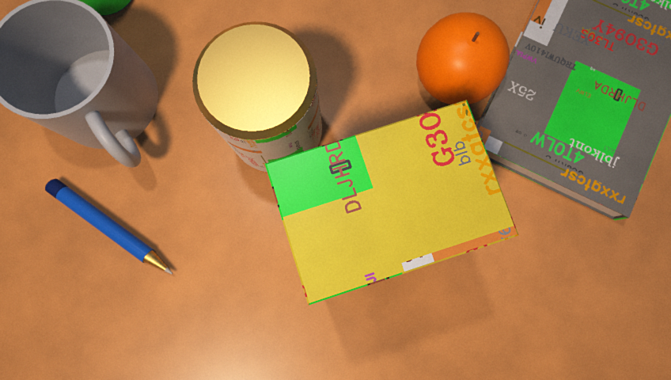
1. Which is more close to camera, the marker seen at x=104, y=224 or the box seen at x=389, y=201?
box
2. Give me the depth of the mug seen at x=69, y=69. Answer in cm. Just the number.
39
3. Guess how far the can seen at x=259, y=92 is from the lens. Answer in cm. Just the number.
28
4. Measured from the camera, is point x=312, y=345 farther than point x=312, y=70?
Yes
